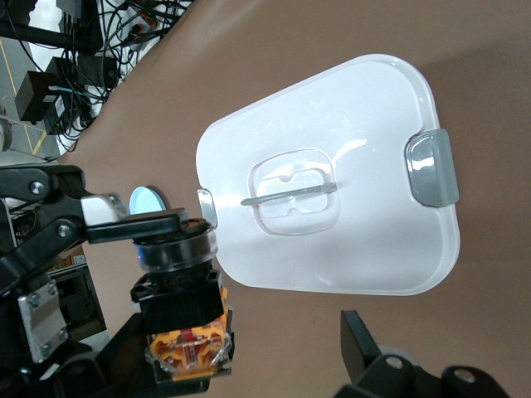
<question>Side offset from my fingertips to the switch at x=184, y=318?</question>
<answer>Left by 2.9 cm</answer>
